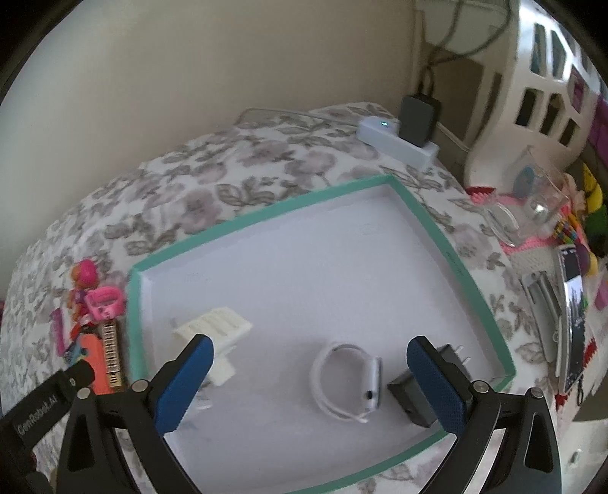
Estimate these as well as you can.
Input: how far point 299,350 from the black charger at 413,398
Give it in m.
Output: Just about 0.094 metres.
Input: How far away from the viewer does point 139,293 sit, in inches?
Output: I'd say 7.6 inches.
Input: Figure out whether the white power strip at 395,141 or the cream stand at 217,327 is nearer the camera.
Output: The cream stand is in front.
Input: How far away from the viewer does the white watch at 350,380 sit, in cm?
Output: I'd estimate 16.2 centimetres.
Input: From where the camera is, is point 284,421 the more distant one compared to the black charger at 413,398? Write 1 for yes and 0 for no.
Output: 1
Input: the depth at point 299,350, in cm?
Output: About 17.6 centimetres from the camera.
